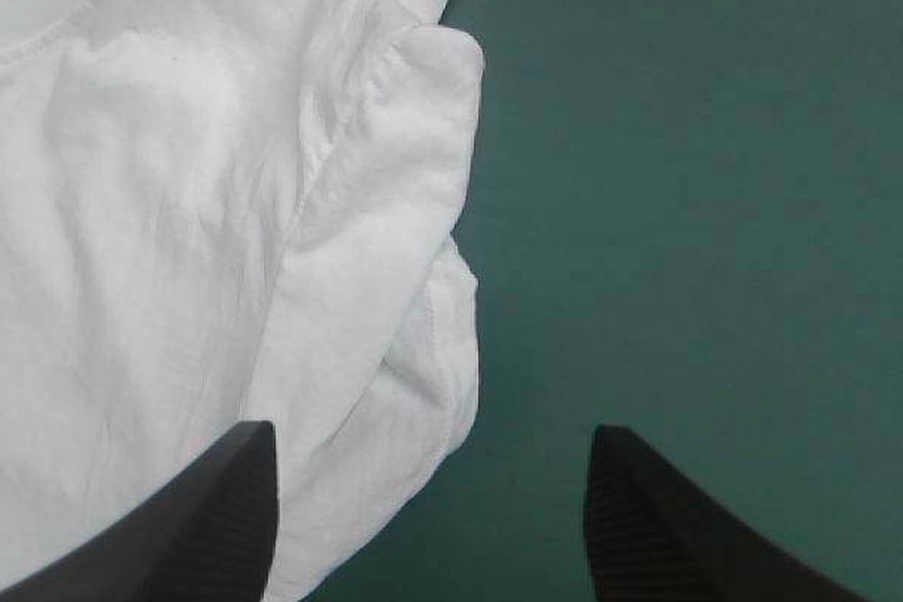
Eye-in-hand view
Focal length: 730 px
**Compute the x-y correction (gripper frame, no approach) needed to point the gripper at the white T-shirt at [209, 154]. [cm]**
7.9 left and 2.3 up

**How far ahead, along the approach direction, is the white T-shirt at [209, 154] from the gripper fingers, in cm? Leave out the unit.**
16.0

